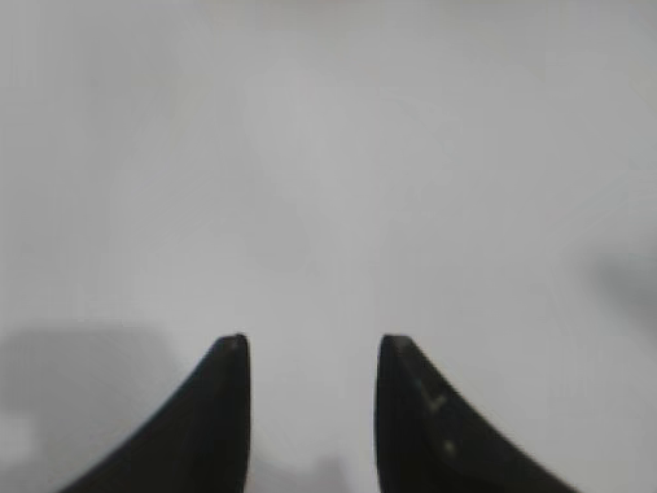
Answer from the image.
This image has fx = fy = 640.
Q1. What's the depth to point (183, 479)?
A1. 7.3 centimetres

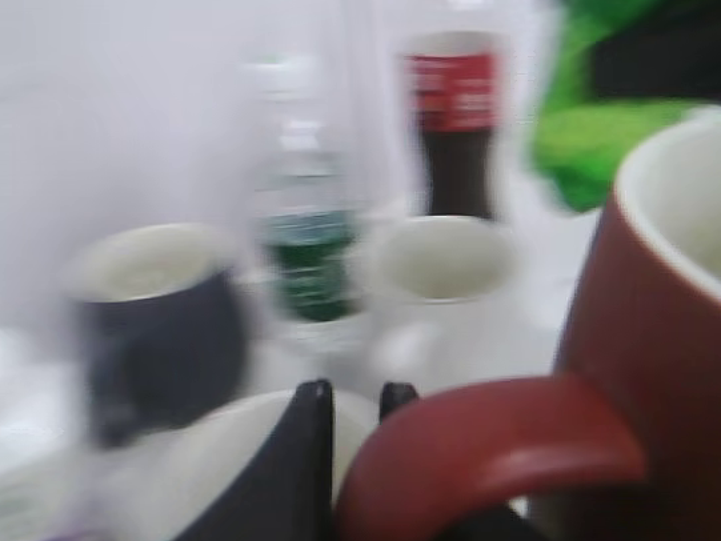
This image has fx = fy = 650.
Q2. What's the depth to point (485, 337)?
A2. 30.8 centimetres

